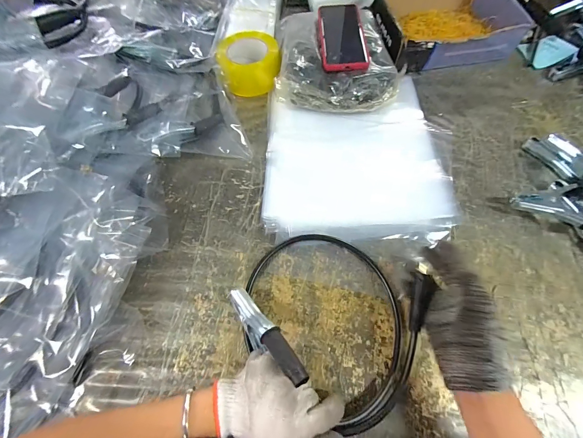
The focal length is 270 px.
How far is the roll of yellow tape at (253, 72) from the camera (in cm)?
54.1
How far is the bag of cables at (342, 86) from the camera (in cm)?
52.8
